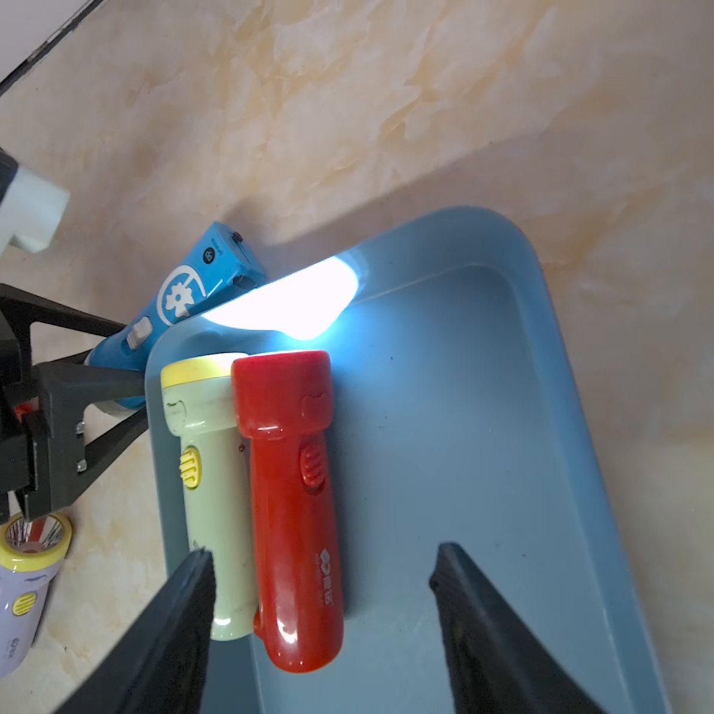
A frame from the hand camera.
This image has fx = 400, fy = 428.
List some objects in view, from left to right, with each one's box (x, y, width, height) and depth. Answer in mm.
1. blue-gray plastic tray: [146, 208, 521, 506], 172 mm
2. pale green flashlight: [161, 353, 97, 287], 187 mm
3. red flashlight: [232, 350, 111, 323], 169 mm

